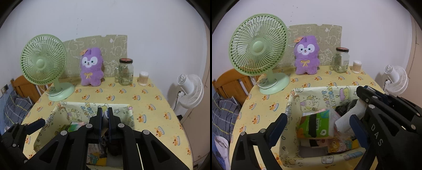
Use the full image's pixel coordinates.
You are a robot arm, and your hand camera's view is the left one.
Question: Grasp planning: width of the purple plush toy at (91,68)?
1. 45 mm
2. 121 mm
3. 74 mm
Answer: 2.

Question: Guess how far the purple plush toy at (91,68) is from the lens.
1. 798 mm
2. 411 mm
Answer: 2.

